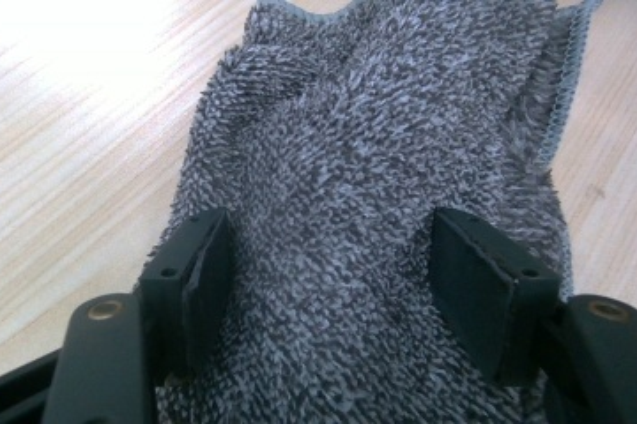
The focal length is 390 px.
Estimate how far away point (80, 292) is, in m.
0.118
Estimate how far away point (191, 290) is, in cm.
6.9
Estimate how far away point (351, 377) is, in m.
0.084
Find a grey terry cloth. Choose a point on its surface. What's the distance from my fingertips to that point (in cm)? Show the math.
Where the fingertips would meet: at (324, 237), depth ≈ 11.4 cm
Grey terry cloth: at (381, 112), depth ≈ 10.2 cm
Forward = object depth - fingertip depth = 10.2 - 11.4 = -1.2 cm
Right of the fingertips ≈ 1.4 cm
Down from the fingertips ≈ -3.4 cm
Total distance = √(forward² + right² + down²) = √((-1.2)² + 1.4² + (-3.4)²) = 3.9 cm
